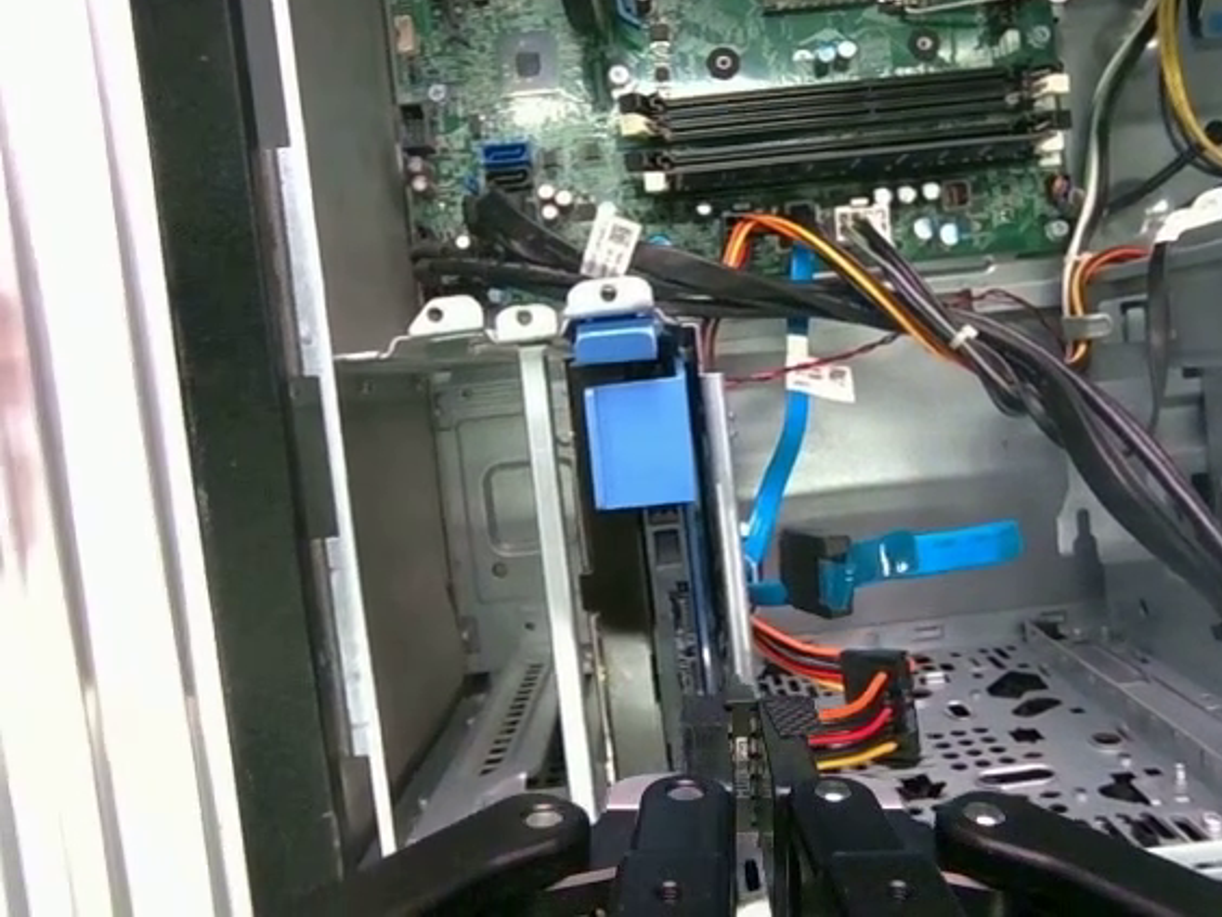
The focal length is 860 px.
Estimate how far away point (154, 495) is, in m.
0.334
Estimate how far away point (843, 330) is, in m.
0.288
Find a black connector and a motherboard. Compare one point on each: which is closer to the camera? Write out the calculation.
Black connector: pixel (863, 666), depth ~ 19.2 cm
Motherboard: pixel (677, 50), depth ~ 31.4 cm
Depths: 19.2 < 31.4
Closer to the camera: black connector
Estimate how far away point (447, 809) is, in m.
0.208
